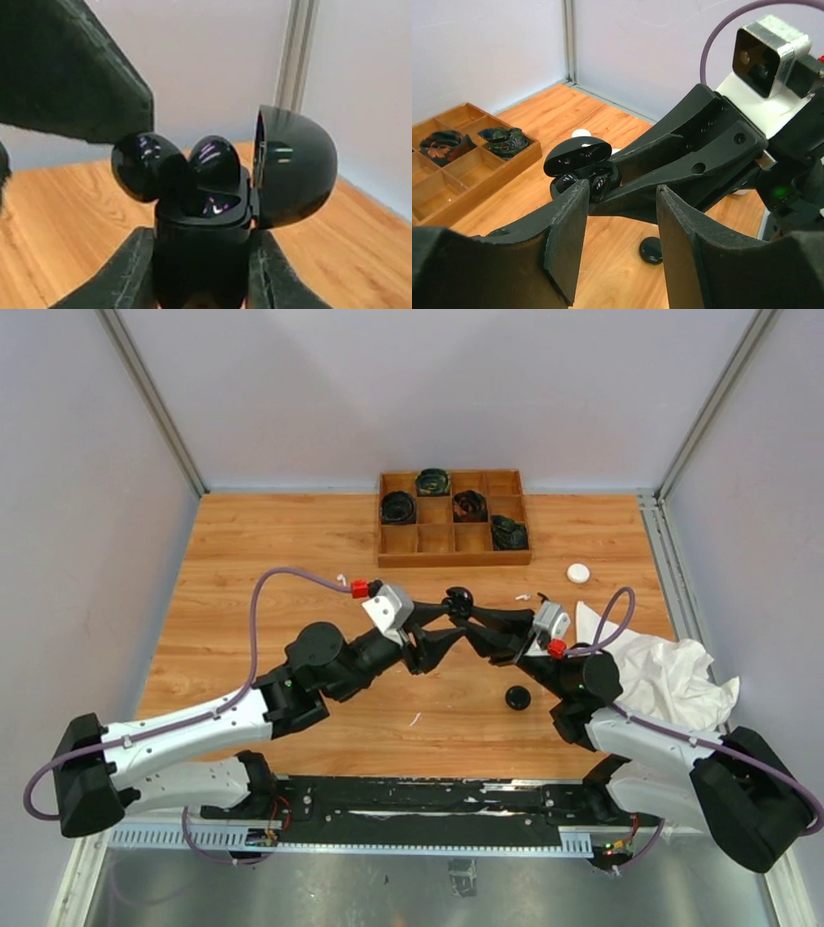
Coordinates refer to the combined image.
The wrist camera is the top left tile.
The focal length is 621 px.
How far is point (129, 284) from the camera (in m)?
0.106
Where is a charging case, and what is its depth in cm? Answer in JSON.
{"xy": [204, 282], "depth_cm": 12.4}
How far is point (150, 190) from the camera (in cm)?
13.1
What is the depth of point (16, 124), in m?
0.158
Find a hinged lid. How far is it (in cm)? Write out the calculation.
Position in the image: (296, 164)
Opposite edges: (254, 167), (336, 167)
Size in pixels = 336 - 254 = 82 px
Actual size ≈ 1.8 cm
Depth = focal length · actual size / size in pixels = 621 · 1.8 / 82 = 13.6 cm
